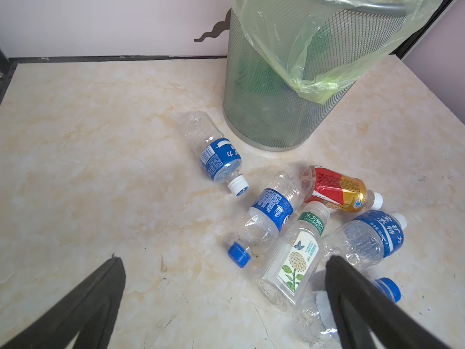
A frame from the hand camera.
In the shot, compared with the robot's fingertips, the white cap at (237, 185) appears higher.
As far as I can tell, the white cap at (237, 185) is 350 mm from the camera.
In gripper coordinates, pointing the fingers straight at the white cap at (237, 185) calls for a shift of 27 mm to the right and 120 mm down.
